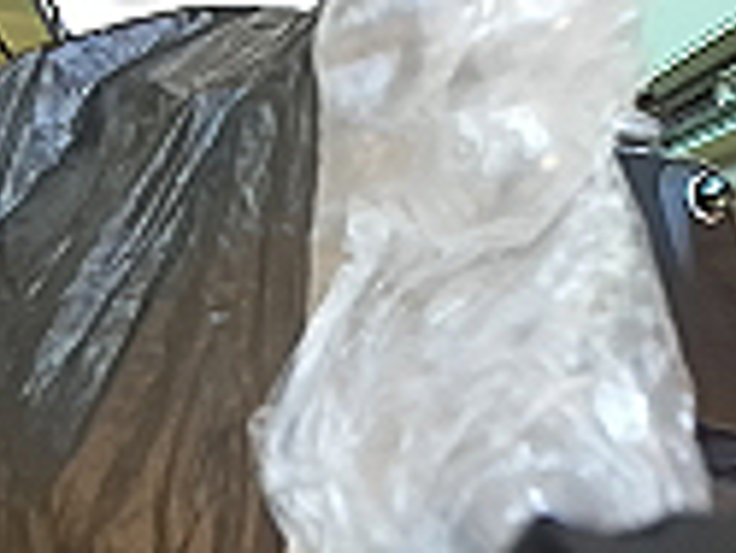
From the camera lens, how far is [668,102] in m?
0.863

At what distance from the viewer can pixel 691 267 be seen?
0.572 m

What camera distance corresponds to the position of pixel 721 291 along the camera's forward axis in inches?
22.70

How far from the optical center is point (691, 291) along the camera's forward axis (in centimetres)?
56.8

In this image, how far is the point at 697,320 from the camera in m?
0.564

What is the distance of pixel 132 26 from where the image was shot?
175 mm

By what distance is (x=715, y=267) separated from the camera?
0.578 m

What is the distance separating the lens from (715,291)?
1.886 ft
